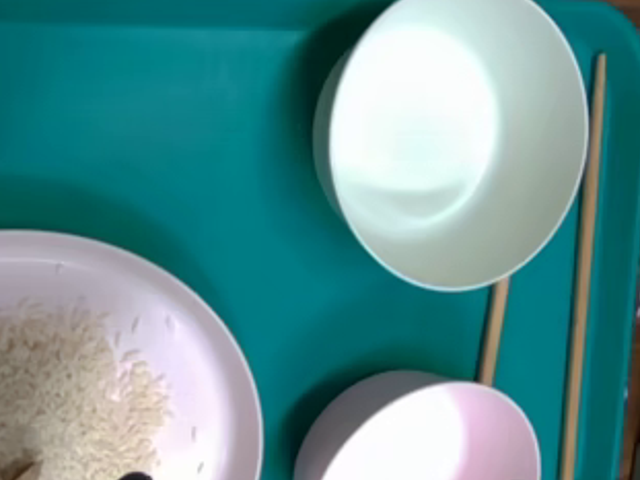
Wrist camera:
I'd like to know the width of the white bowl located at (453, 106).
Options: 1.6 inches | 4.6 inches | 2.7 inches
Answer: 4.6 inches
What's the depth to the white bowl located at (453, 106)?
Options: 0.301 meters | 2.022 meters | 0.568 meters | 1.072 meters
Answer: 0.301 meters
